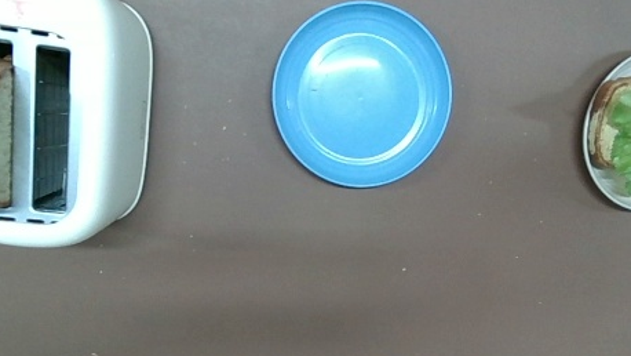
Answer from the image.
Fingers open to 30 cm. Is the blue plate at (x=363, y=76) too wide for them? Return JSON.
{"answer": false}

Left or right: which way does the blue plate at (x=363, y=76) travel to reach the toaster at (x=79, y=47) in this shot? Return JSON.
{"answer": "left"}

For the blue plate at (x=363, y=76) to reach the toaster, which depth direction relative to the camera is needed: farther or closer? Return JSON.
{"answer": "closer"}

